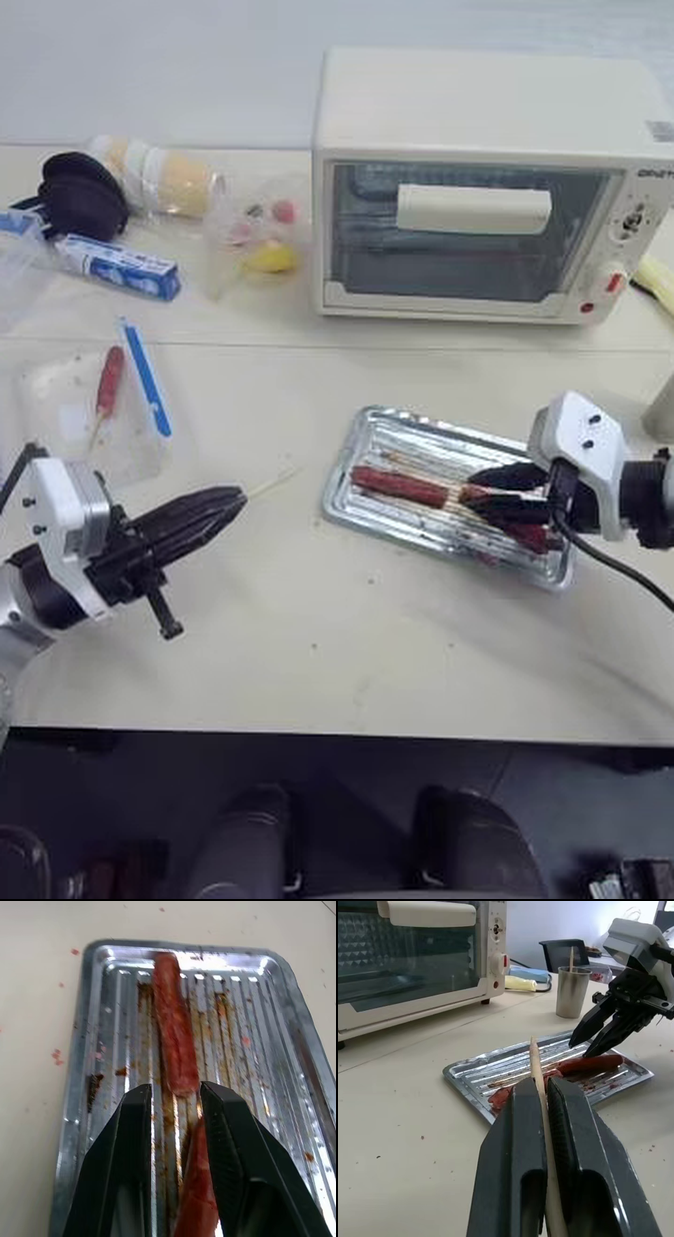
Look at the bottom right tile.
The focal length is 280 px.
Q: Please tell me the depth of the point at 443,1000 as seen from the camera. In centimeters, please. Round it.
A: Looks like 45 centimeters.
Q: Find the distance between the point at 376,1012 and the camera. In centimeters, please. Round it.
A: It's 37 centimeters away.
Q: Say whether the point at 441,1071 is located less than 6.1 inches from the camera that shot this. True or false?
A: false
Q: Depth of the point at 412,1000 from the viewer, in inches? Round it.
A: Looks like 16 inches.
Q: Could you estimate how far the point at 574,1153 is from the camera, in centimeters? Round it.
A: It's 6 centimeters away.
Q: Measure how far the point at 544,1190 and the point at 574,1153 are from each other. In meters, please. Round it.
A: They're about 0.01 meters apart.
